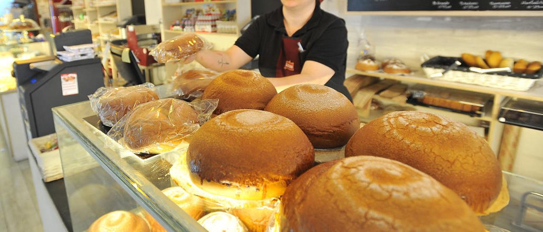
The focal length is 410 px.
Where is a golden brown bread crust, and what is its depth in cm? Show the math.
Location: (435, 152)
Edge pixels: (365, 125), (501, 180)
Span in the image = √((501 − 365)² + (180 − 125)²) = 147 px
Real span ≈ 23.6 cm
Distance = focal length × real span / span in the image = 410 × 23.6 / 147 = 65.8 cm
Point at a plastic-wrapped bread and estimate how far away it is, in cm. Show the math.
Location: (120, 101)
Edge pixels: (92, 110), (153, 90)
Span in the image = √((153 − 92)² + (110 − 90)²) = 64 px
Real span ≈ 17.1 cm
Distance = focal length × real span / span in the image = 410 × 17.1 / 64 = 109.5 cm
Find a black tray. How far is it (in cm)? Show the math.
Location: (106, 129)
Edge pixels: (83, 117), (150, 157)
Span in the image = √((150 − 83)² + (157 − 117)²) = 78 px
Real span ≈ 20.7 cm
Distance = focal length × real span / span in the image = 410 × 20.7 / 78 = 108.8 cm
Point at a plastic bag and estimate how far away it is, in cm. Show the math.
Location: (160, 124)
Edge pixels: (113, 139), (216, 106)
Span in the image = √((216 − 113)² + (139 − 106)²) = 108 px
Real span ≈ 24.6 cm
Distance = focal length × real span / span in the image = 410 × 24.6 / 108 = 93.4 cm
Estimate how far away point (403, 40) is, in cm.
316.9
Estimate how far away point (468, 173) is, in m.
0.63
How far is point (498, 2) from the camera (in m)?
2.37
